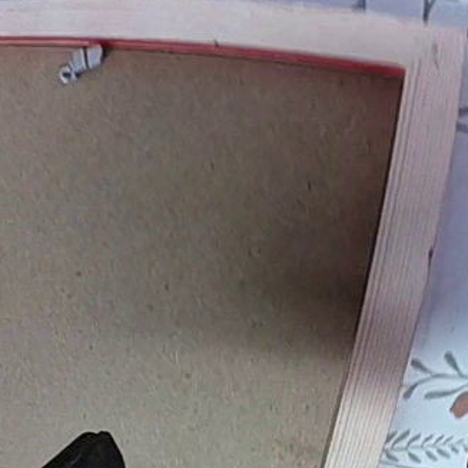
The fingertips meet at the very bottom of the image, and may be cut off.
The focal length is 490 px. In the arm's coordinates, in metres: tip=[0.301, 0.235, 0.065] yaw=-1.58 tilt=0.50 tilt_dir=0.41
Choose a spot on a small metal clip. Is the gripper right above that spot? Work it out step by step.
Small metal clip: pixel (88, 56)
Where the gripper would land: (330, 379)
Error right in the image ≈ -0.083 m
Error up in the image ≈ 0.110 m
Image right, in the arm's axes = (cos(yaw), sin(yaw)) = (cos(-1.58), sin(-1.58)) = (-0.009, -1.000)
Image up, in the arm's axes = (-sin(yaw), cos(yaw)) = (1.000, -0.009)
Move = error right × image right + error up × image up = -0.083 × (-0.009, -1.000) + 0.110 × (1.000, -0.009) = (0.111, 0.082) m
Target = tip + move = (0.301, 0.235) + (0.111, 0.082) = (0.412, 0.317) m
Distance to move = √(0.111² + 0.082²) = 0.138 m
Lined up (within 0.02 m)? 0.138 ≥ 0.02, so no
